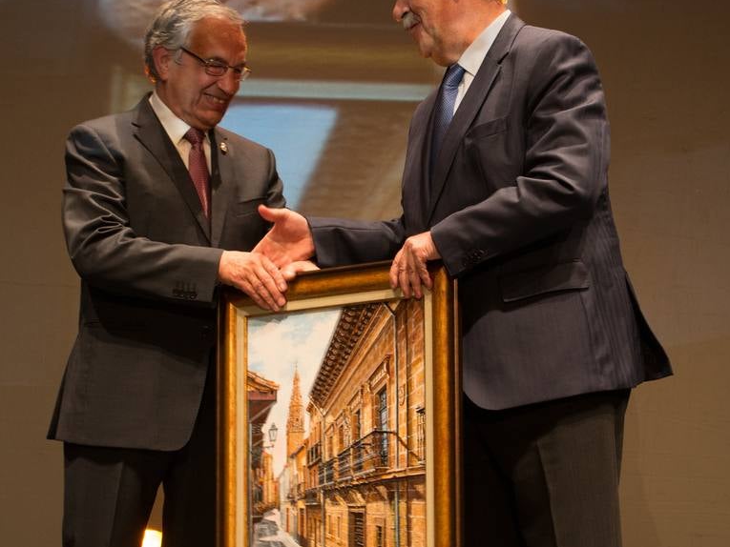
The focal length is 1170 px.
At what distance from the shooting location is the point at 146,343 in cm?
244

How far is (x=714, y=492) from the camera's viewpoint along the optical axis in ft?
11.4

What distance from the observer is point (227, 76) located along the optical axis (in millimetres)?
2658

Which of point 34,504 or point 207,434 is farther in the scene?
point 34,504

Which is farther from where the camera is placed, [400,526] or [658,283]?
[658,283]

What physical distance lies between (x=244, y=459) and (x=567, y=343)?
0.68 m

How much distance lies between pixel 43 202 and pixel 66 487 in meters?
1.36

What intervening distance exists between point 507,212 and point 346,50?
1598 millimetres

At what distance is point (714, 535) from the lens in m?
3.46

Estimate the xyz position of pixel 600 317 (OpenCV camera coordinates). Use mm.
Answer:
(439, 82, 2179)

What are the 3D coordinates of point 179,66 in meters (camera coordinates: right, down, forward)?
(-0.42, -0.47, 2.66)

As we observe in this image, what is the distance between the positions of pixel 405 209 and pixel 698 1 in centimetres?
157

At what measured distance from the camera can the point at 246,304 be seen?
2.34 meters

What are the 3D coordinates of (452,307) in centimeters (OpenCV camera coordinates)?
(16, 6, 215)

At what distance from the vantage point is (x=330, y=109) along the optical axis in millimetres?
3563

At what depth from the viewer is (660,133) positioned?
3571 millimetres

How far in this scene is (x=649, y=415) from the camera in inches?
138

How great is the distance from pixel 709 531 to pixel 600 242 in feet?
5.18

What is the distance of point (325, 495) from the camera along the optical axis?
2286 millimetres

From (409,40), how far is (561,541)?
1901 millimetres

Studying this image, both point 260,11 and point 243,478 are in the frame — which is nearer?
point 243,478
